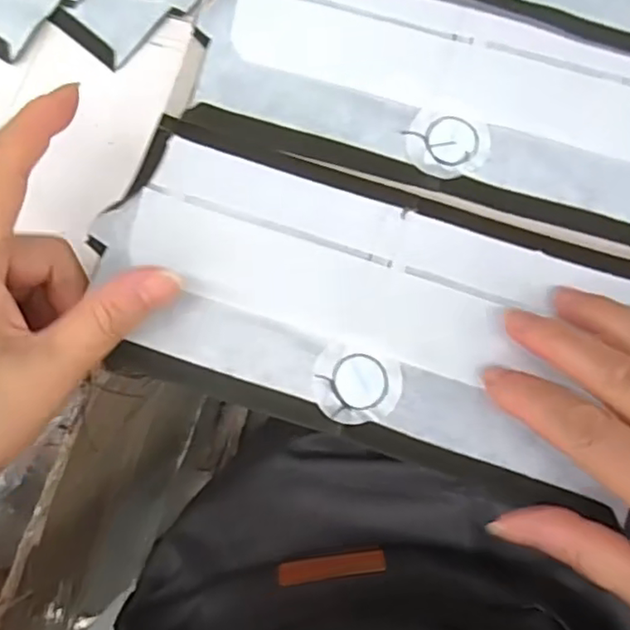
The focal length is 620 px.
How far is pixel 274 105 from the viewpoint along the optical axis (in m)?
0.272

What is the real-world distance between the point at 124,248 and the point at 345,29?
13.9 centimetres

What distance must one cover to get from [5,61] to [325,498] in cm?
32.8

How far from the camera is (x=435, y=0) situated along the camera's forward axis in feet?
0.907

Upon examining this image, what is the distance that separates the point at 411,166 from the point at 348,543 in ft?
0.897

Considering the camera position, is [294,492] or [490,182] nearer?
[490,182]

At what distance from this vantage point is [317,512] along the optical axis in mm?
438

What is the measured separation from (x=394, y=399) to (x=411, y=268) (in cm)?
5.6

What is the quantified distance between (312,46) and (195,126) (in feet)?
0.213

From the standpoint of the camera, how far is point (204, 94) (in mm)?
273

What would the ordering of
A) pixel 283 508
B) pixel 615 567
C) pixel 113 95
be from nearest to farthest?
pixel 615 567, pixel 113 95, pixel 283 508

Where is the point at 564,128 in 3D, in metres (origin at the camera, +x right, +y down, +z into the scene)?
(0.110, -0.083, 0.270)

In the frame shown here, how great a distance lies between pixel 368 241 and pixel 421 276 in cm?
2.7

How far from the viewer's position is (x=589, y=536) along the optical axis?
0.778 feet

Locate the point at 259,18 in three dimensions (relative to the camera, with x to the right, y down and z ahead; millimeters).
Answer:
(-25, -135, 278)

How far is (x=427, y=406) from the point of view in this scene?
0.255m

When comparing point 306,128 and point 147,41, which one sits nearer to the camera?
point 306,128

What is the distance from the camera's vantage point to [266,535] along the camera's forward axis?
442 millimetres

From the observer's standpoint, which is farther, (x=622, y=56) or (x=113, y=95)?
(x=113, y=95)

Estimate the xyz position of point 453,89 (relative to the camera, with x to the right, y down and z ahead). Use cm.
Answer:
(6.2, -10.1, 27.5)

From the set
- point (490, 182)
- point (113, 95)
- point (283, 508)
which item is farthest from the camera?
point (283, 508)

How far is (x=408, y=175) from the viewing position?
26.8cm

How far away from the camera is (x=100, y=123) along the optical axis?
0.301 m
